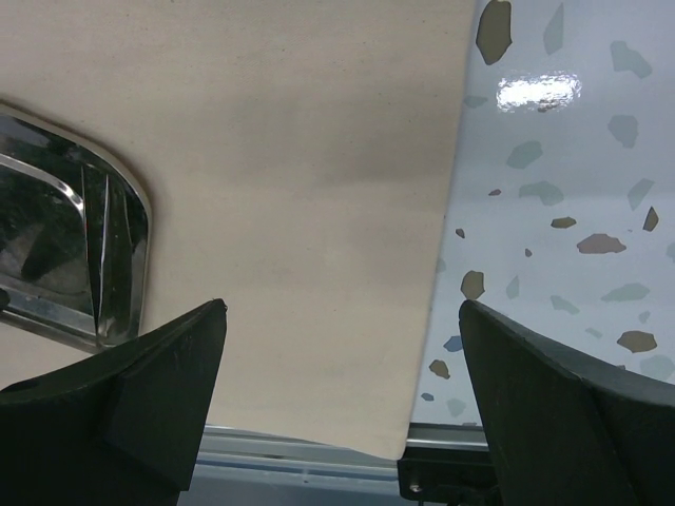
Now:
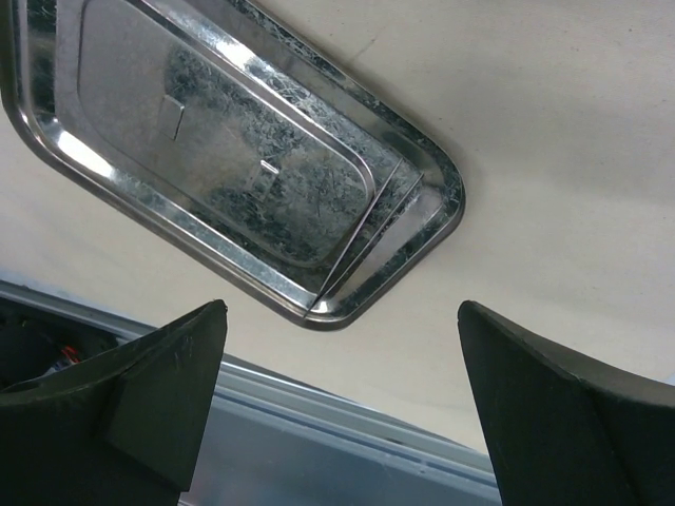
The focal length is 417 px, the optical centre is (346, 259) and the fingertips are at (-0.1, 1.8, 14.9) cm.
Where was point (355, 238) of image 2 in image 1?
[95, 255]
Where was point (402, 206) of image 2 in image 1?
[111, 212]
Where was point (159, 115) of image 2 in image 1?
out of view
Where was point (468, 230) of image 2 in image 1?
[173, 231]
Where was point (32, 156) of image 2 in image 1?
out of view
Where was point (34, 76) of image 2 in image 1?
out of view
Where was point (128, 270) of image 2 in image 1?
out of view
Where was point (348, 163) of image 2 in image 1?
[45, 183]
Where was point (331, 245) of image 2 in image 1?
[84, 266]
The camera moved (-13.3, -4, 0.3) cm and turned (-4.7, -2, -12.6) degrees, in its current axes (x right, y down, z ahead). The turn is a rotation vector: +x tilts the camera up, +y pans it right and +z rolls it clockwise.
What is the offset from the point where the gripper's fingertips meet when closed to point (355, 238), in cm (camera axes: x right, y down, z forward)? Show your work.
Same point in image 1: (95, 255)
Lens distortion: small
Without the rotation = (95, 255) rotated by (4.7, 2, 12.6) degrees = (123, 169)
Parallax in x = 123 - 355 = -232 px
Pixels from centre = 123 - 346 = -223 px
Depth = (focal length * move right - pixels from centre * move ahead) / parallax = (417 * (-13.3) - (-223) * 0.3) / (-232) = (-5546.1 - (-66.9)) / (-232) = -5479.2 / (-232) = 23.6 cm
Right of the camera = (x - centre x) * depth / focal length = (355 - 346) * 23.6 / 417 = 0.5 cm
Down from the camera = (y - centre y) * depth / focal length = (238 - 259) * 23.6 / 417 = -1.2 cm
Offset = (right, down, depth) - fingertips = (0.5, -1.2, 23.6) - (-0.1, 1.8, 14.9) = (0.6, -3.0, 8.7) cm
Between the fingers? no
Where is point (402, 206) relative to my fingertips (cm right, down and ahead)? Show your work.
Same point in image 1: (111, 212)
Lens distortion: small
Without the rotation = (111, 212) rotated by (4.7, 2, 12.6) degrees = (145, 130)
Parallax in x = 145 - 402 = -257 px
Pixels from centre = 145 - 346 = -201 px
Depth = (focal length * move right - pixels from centre * move ahead) / parallax = (417 * (-13.3) - (-201) * 0.3) / (-257) = (-5546.1 - (-60.3)) / (-257) = -5485.8 / (-257) = 21.3 cm
Right of the camera = (x - centre x) * depth / focal length = (402 - 346) * 21.3 / 417 = 2.9 cm
Down from the camera = (y - centre y) * depth / focal length = (206 - 259) * 21.3 / 417 = -2.7 cm
Offset = (right, down, depth) - fingertips = (2.9, -2.7, 21.3) - (-0.1, 1.8, 14.9) = (3.0, -4.5, 6.4) cm
Between the fingers? no
